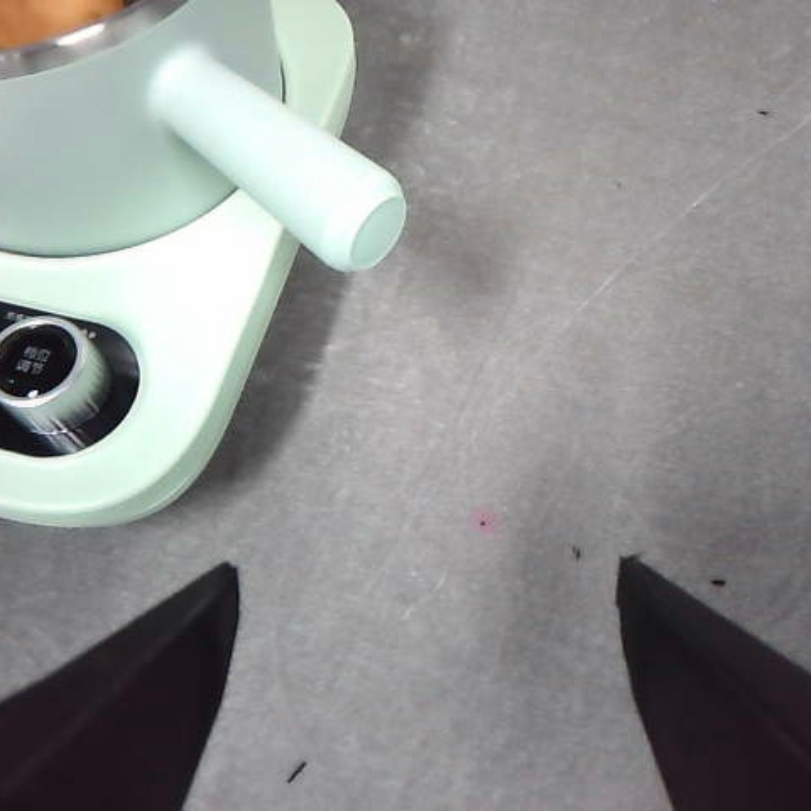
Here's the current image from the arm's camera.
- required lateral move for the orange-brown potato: left
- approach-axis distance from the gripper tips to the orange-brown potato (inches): 6.8
